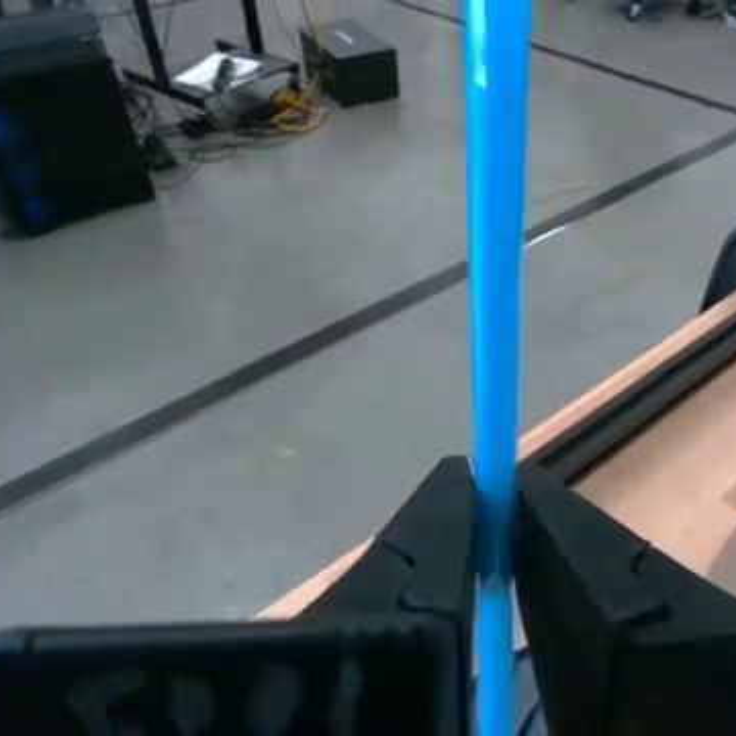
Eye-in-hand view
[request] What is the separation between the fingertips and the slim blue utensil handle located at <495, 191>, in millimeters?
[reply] I'd put it at 52 mm.
